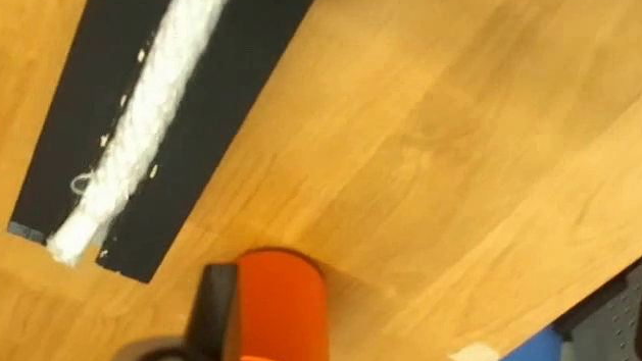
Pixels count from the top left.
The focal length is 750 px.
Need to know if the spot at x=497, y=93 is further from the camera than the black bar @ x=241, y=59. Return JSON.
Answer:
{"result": true}
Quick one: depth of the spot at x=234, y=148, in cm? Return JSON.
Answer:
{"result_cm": 36.7}
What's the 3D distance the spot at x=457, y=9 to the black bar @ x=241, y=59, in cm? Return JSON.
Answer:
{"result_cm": 9.8}
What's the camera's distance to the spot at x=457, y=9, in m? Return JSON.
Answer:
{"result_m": 0.312}
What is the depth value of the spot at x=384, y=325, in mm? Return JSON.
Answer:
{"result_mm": 437}
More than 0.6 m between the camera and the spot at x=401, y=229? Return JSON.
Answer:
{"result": false}
